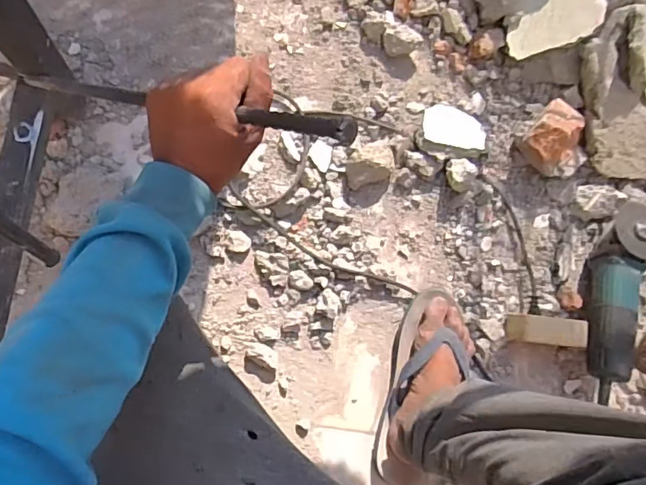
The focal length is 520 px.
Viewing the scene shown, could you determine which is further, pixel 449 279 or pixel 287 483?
pixel 449 279

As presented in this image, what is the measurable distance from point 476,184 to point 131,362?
0.63 meters

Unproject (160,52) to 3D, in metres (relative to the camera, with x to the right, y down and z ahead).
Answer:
(-0.235, -0.274, 0.746)

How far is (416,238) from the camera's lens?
0.81 meters

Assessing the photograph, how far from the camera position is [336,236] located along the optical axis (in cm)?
76.3

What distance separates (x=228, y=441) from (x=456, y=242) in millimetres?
499

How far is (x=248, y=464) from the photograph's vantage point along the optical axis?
1.438ft

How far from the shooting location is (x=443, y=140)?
79.3 cm

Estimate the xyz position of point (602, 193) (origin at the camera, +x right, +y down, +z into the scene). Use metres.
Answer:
(0.438, -0.076, 0.854)

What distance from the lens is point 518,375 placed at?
83.3 cm

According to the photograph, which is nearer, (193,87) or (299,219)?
(193,87)

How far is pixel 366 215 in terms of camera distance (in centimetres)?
79.5

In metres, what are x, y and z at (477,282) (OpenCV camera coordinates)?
(0.233, 0.061, 0.811)

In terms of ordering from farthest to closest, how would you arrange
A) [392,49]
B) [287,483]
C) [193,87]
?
1. [392,49]
2. [287,483]
3. [193,87]

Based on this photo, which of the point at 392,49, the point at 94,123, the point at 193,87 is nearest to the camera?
the point at 193,87

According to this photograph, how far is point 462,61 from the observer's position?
0.84m

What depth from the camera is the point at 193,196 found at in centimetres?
38.0

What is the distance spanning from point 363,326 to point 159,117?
19.39 inches

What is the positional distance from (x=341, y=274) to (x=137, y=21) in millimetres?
468

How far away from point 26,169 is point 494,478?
0.59 metres

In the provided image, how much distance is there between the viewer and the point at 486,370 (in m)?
0.80

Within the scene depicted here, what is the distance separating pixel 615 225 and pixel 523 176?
15.2cm

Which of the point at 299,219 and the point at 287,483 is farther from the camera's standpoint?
the point at 299,219
